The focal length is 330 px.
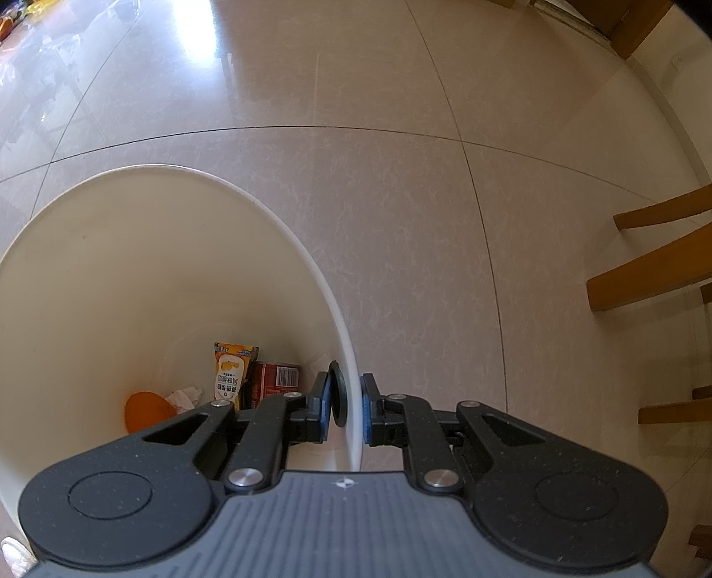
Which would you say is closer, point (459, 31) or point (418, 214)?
point (418, 214)

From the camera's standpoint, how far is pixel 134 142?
1.011 feet

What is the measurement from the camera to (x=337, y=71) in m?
0.426

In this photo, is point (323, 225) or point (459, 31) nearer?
point (323, 225)

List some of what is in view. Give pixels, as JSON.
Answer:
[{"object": "tissue", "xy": [185, 397]}, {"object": "red can", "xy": [276, 385]}, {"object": "yellow carton", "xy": [229, 376]}, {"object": "white bin", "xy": [134, 267]}]

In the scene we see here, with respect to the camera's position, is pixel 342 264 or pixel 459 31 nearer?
pixel 342 264

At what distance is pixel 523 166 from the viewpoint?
447 mm

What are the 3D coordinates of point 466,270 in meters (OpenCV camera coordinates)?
(0.139, -0.043, 0.370)

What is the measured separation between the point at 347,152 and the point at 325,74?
168 millimetres

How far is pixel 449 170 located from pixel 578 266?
0.246 metres

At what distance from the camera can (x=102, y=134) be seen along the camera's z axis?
302 mm

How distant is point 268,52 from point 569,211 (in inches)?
21.69

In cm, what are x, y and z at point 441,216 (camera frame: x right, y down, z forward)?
(11.5, -10.9, 38.5)

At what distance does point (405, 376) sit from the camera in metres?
0.324

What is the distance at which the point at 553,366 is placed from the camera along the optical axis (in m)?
0.371

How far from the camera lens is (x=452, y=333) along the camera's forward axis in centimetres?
34.5

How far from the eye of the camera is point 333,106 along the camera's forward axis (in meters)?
0.397

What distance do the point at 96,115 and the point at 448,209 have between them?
506 mm
